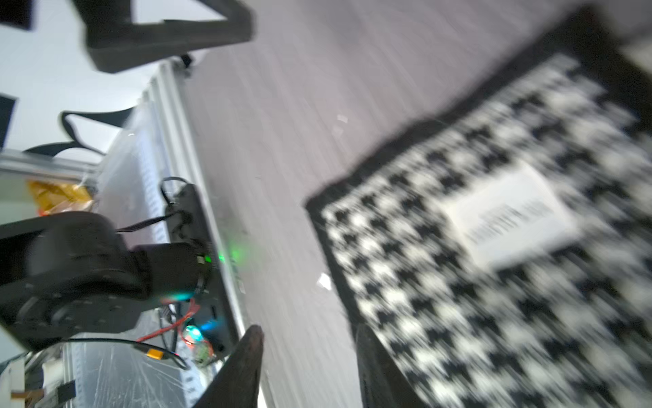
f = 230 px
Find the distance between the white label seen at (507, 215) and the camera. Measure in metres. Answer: approx. 0.136 metres
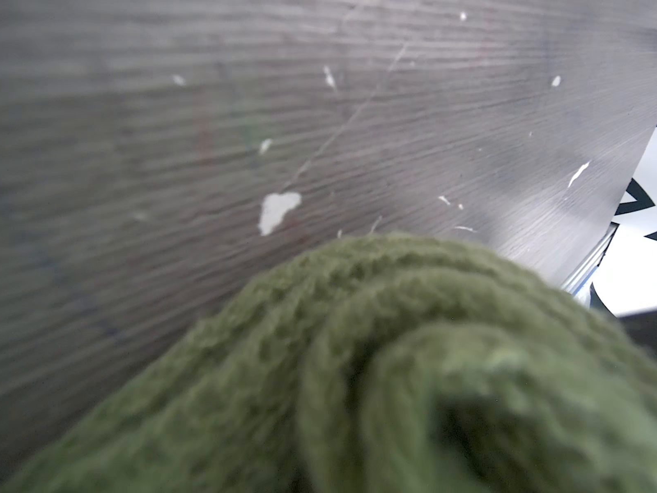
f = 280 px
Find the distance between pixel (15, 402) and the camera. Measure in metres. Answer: approx. 0.045 metres
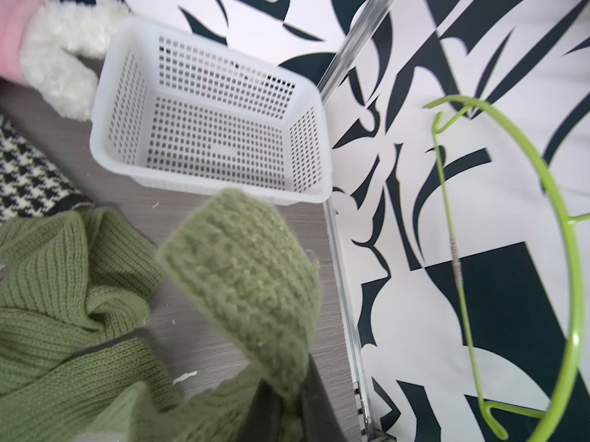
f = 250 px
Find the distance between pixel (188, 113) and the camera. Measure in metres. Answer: approx. 0.483 metres
